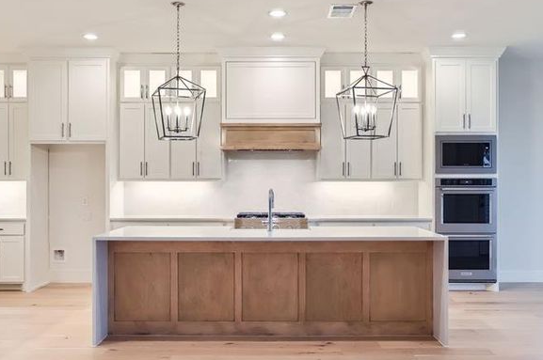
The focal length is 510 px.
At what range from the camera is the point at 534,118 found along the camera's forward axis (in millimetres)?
6442

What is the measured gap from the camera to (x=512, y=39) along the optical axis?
5.57m

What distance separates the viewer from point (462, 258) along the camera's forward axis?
234 inches

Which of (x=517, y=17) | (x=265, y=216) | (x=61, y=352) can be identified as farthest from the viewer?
(x=265, y=216)

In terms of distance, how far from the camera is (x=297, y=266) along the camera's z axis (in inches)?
164

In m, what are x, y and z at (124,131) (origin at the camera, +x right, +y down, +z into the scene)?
(-1.73, -0.58, 6.05)

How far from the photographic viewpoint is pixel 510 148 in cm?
643

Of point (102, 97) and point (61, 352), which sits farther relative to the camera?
point (102, 97)

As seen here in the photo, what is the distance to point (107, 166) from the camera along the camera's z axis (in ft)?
19.4

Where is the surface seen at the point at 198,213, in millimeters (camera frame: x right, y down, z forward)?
(-917, 422, 6411)

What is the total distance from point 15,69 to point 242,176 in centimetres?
298

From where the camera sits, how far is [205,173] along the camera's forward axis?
6072 millimetres

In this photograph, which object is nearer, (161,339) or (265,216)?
(161,339)

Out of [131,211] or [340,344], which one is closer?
[340,344]

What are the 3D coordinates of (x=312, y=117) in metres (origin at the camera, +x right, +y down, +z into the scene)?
(0.48, -0.73, 5.97)

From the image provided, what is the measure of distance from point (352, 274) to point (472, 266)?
2416 millimetres

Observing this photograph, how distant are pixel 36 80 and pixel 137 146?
1372mm

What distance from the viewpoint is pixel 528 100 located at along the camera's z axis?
254 inches

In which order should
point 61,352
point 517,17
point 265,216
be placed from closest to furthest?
point 61,352
point 517,17
point 265,216

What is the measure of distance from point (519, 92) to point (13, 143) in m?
6.15

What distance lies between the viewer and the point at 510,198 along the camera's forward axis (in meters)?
6.41

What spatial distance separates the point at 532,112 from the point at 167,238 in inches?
194

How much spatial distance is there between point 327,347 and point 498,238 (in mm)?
3347
